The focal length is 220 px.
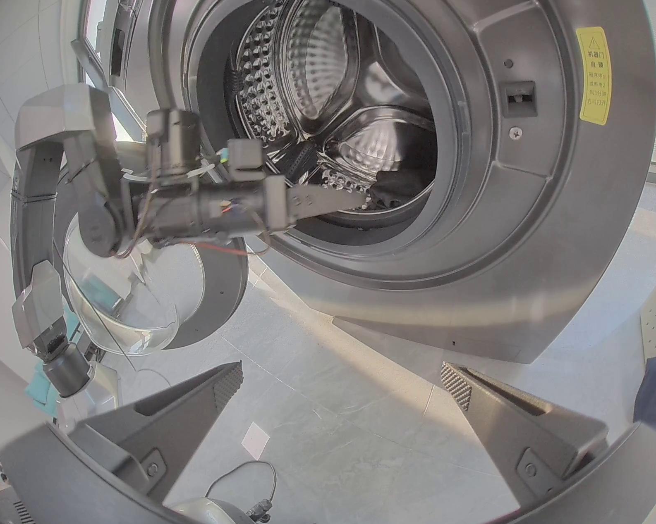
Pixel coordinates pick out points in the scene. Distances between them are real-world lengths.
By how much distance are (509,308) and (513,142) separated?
0.660ft

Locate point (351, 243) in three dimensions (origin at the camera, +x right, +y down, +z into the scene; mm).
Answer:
(33, -26, 299)

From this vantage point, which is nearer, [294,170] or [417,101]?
[417,101]

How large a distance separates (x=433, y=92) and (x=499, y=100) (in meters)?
0.039

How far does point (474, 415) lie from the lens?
0.069 meters

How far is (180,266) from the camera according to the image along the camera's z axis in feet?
1.064

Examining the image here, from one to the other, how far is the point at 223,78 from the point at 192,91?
52 mm

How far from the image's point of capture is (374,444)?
359 mm

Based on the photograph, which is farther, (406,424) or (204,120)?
(406,424)

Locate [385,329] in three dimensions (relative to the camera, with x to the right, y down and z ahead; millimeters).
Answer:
(134, 158, 482)

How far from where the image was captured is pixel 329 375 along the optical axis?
1.685ft

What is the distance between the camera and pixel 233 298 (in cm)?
42.2

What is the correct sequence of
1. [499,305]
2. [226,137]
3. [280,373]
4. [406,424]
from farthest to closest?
[280,373]
[406,424]
[226,137]
[499,305]

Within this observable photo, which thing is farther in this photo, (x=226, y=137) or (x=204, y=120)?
(x=226, y=137)

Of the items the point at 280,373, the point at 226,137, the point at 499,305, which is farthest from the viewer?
the point at 280,373

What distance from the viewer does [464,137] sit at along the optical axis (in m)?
0.108

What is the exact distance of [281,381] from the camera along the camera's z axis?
565 mm

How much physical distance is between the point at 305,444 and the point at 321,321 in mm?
338

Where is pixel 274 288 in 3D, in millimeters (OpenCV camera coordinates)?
(-217, 107, 856)

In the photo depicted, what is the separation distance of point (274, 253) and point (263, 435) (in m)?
0.492

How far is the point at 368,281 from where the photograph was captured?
330 mm

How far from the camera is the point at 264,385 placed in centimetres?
57.8

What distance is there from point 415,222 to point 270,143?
44.4 cm
